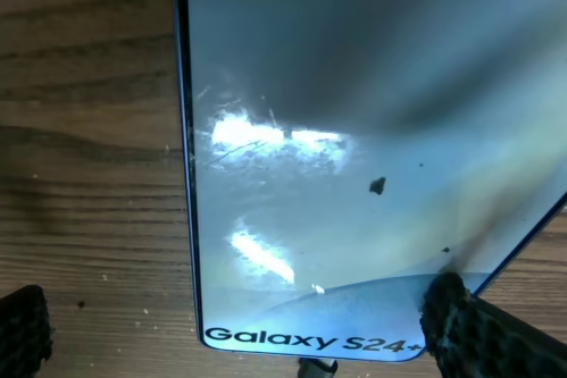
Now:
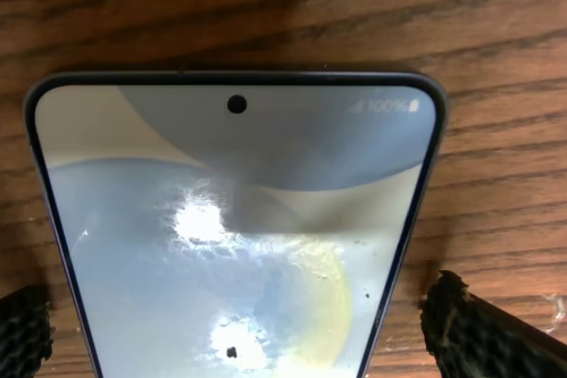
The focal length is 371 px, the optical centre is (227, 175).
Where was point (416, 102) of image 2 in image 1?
out of view
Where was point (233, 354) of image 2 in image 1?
[379, 187]
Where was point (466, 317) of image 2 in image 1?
on the gripper
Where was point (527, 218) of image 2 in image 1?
out of view
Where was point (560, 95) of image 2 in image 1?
out of view
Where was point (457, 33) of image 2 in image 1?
out of view
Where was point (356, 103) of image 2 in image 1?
out of view
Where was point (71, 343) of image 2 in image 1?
[156, 169]
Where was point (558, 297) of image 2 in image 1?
out of view
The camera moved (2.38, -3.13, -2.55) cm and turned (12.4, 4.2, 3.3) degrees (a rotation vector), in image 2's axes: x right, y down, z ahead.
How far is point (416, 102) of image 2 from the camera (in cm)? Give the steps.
In image 1: out of view, so can't triangulate
Estimated depth ≈ 6.4 cm
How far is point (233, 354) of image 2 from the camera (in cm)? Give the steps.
In image 1: (379, 187)
Lens distortion: small
Without the rotation = (379, 187) rotated by (-12.4, -4.2, -3.3) degrees = (355, 260)
Shift in x = 355 − 233 = 122 px
Pixels from centre = 355 − 227 = 128 px
Depth = (focal length × move right − pixels from centre × move ahead) / shift = (371 × 2.38 − 128 × (-2.55)) / 122 = (882.98 − (-326.4)) / 122 = 1209.38 / 122 = 9.9 cm
